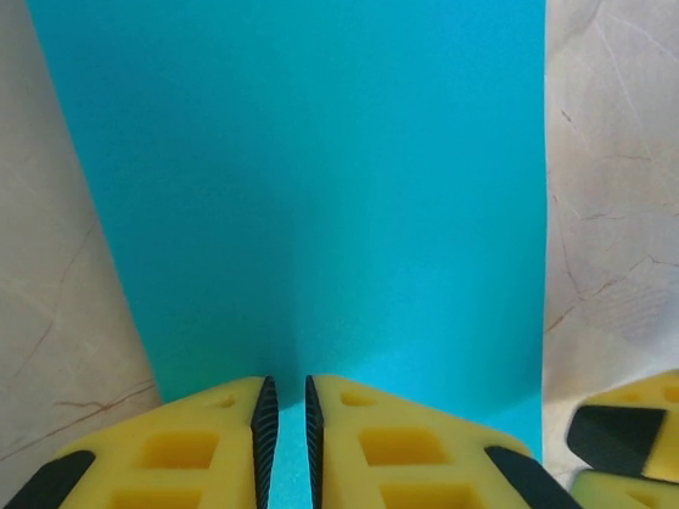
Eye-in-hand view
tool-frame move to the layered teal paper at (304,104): 0.003 m right, then 0.054 m up, then 0.012 m forward
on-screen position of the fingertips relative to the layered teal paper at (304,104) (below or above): below
